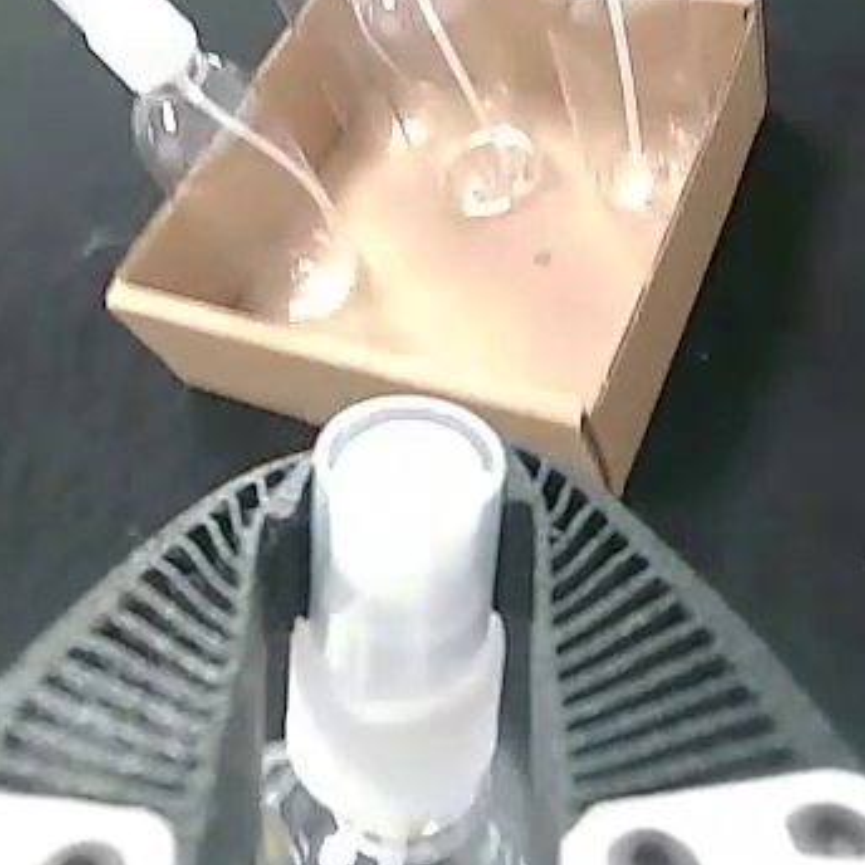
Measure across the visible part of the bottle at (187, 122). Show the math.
True size ≈ 3.5 cm
Edges: (142, 158), (245, 78)
Apparent size = √((245 − 142)² + (158 − 78)²) = 130 px
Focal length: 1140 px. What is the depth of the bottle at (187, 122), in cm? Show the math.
Depth = focal length × true size ÷ apparent size = 1140 × 3.5 ÷ 130 = 30.7 cm
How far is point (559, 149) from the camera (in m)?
0.356
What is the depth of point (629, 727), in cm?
9.0
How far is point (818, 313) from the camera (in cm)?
31.4
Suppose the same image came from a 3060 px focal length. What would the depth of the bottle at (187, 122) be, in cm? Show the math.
Depth = focal length × true size ÷ apparent size = 3060 × 3.5 ÷ 130 = 82.4 cm
